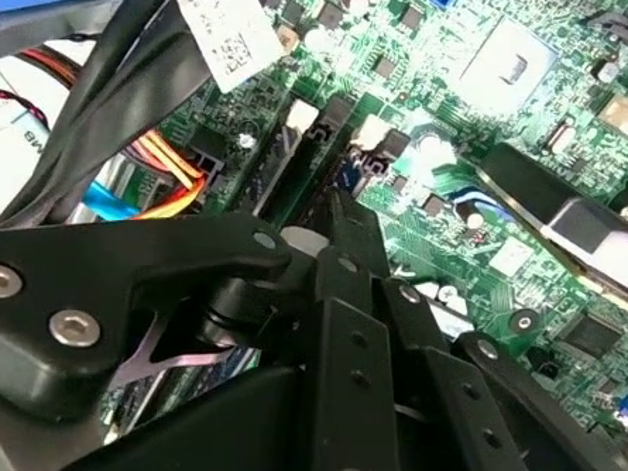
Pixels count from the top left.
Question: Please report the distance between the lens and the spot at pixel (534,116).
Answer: Close to 18.4 centimetres.

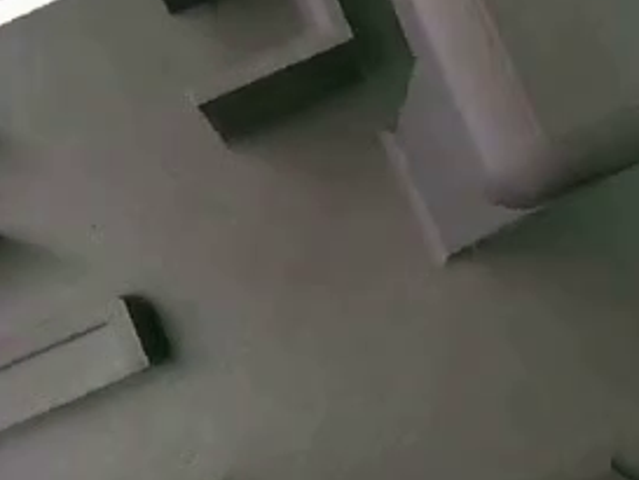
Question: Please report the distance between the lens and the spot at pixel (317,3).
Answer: Close to 17.8 centimetres.

